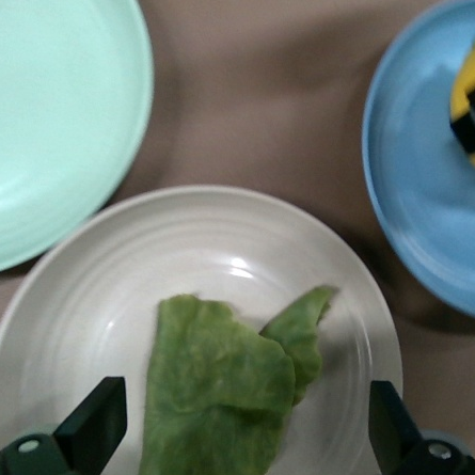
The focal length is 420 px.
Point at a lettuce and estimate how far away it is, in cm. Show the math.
Pixel: (223, 393)
Edges: (147, 383), (301, 398)
Span in the image = √((301 − 147)² + (398 − 383)²) = 155 px
Real span ≈ 7.8 cm
Depth = focal length × real span / span in the image = 420 × 7.8 / 155 = 21.1 cm
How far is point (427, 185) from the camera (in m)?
0.249
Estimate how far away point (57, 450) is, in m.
0.106
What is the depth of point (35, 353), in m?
0.194
